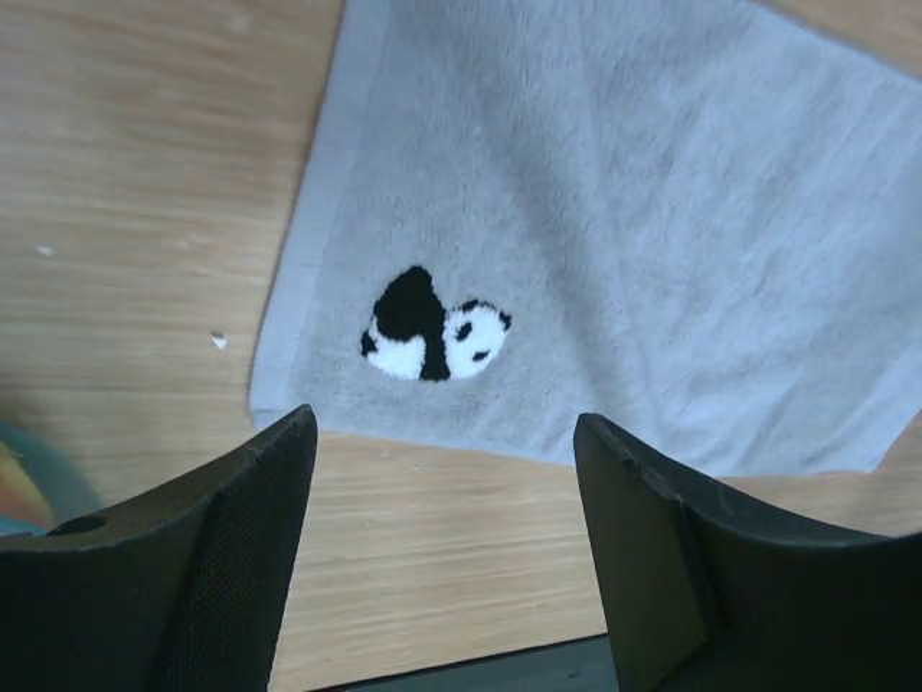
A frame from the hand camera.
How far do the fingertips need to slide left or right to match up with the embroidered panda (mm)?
left by 17
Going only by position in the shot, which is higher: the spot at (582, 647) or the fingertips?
the fingertips
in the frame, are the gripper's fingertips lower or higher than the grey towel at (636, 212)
lower
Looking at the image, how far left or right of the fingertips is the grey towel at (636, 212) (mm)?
right by 83
